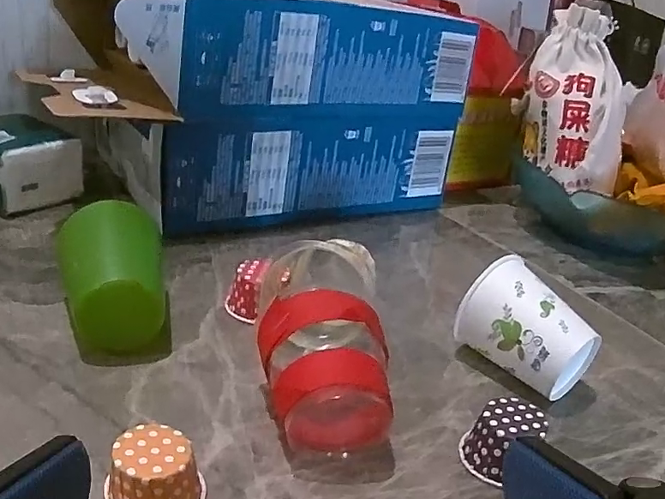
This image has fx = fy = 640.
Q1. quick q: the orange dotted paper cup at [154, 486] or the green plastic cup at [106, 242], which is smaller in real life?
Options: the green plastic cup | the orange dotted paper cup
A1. the orange dotted paper cup

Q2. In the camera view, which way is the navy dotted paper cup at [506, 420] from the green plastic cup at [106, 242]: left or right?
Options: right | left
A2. right

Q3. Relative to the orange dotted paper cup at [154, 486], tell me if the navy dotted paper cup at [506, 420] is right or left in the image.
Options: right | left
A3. right

